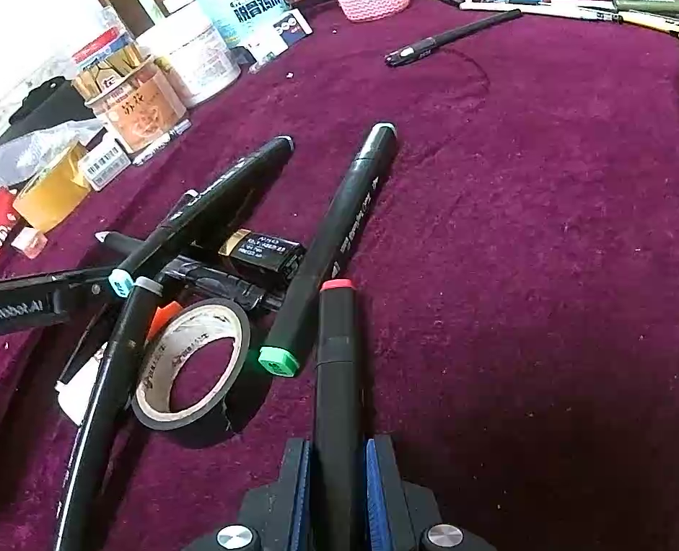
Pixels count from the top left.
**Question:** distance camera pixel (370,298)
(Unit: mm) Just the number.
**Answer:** 166

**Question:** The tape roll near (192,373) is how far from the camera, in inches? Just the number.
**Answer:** 6.8

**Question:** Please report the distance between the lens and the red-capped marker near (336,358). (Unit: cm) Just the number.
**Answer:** 13.4

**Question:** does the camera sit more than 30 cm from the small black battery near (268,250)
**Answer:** No

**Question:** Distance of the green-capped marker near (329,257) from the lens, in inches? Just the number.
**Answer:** 6.8

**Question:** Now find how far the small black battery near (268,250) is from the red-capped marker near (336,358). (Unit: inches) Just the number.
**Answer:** 2.6

